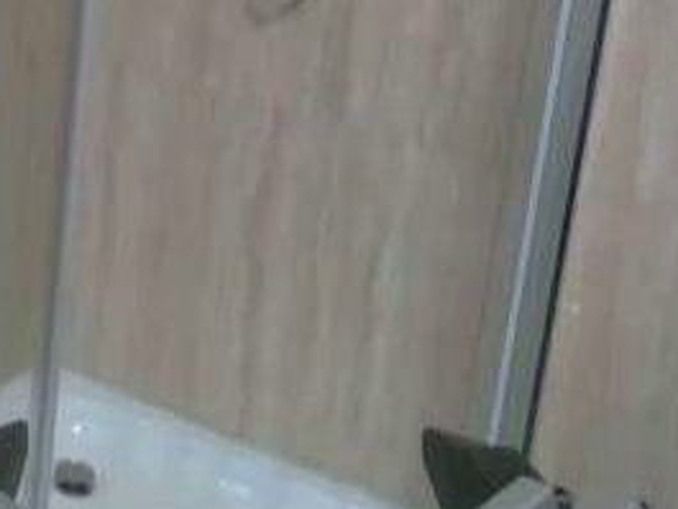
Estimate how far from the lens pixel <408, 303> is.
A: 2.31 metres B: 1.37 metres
B: 1.37 metres
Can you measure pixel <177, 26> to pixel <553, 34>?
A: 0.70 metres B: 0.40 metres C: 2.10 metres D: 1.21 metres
A: 0.70 metres
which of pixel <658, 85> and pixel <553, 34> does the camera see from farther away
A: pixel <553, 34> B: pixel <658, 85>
B: pixel <658, 85>
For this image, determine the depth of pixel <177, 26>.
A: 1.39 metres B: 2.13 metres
A: 1.39 metres
